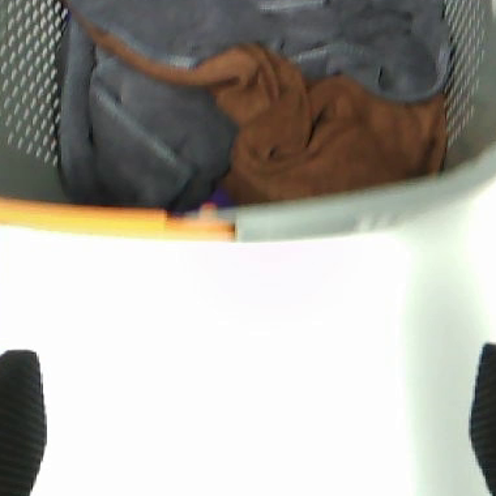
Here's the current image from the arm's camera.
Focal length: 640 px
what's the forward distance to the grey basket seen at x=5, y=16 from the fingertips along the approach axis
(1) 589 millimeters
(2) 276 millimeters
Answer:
(2)
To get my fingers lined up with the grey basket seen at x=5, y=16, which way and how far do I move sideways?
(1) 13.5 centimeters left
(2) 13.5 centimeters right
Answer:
(1)
